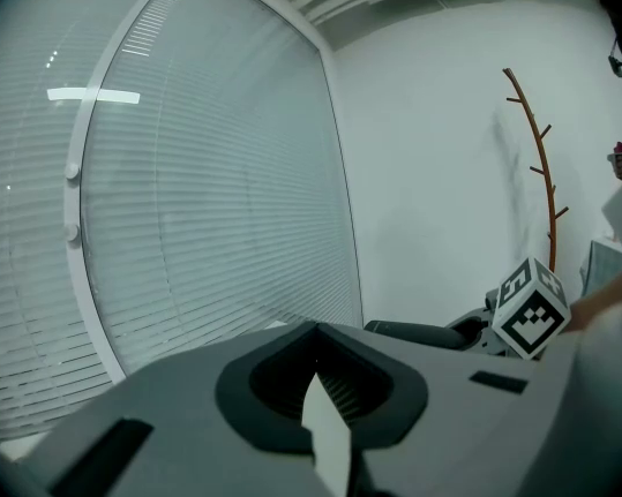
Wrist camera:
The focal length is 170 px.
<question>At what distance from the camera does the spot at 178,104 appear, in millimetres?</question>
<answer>roughly 282 millimetres</answer>
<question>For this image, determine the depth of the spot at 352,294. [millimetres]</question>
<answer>roughly 956 millimetres</answer>
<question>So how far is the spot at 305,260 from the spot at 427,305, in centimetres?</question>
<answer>roughly 78.6 centimetres</answer>
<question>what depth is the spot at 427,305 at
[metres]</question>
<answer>roughly 0.875 metres</answer>
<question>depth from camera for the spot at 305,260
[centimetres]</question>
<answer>roughly 65.0 centimetres</answer>
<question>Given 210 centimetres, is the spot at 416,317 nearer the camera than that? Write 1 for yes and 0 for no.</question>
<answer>1</answer>
